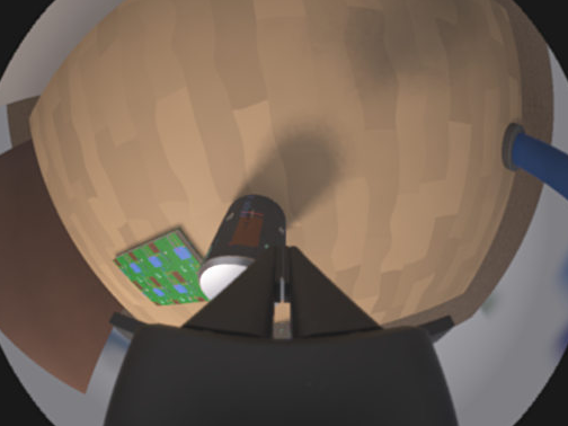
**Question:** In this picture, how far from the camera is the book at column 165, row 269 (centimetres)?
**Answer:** ~27.5 centimetres

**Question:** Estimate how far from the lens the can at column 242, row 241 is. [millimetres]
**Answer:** ~143 millimetres

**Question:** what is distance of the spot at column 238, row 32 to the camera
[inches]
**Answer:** ~5.1 inches

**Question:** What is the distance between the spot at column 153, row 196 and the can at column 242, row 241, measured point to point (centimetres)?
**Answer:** ~17.1 centimetres

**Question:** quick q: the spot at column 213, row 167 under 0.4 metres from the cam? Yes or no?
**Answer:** yes

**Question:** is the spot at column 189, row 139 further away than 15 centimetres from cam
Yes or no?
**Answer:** yes

